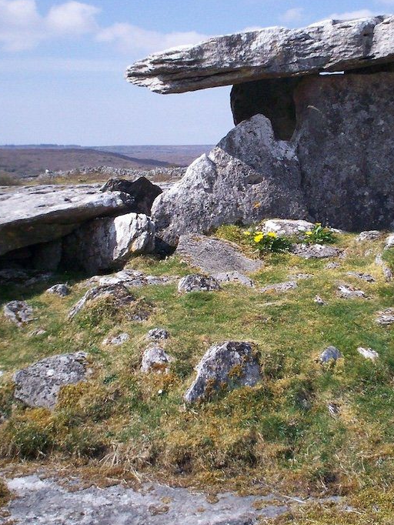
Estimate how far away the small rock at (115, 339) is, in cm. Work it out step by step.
Edges: (102, 344), (129, 336)
True span ≈ 38.5 cm
Span in pixels = √((129 − 102)² + (344 − 336)²) = 28 px
Focal length ≈ 670 px
Distance = focal length × true span / span in pixels = 670 × 38.5 / 28 = 921.2 cm
